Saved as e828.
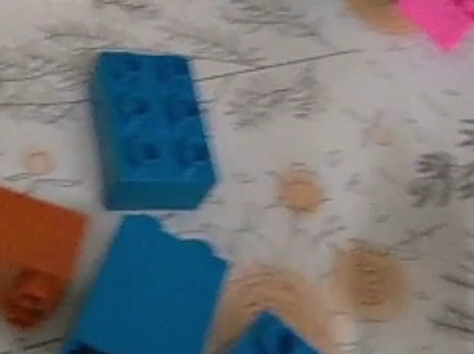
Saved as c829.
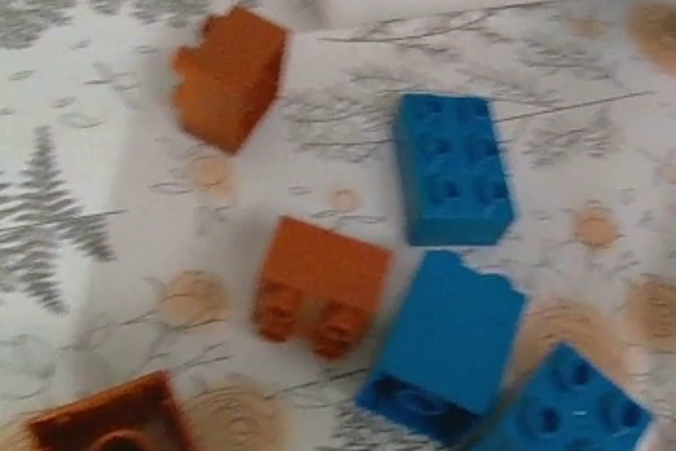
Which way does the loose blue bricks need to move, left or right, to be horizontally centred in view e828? right
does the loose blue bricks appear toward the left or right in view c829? right
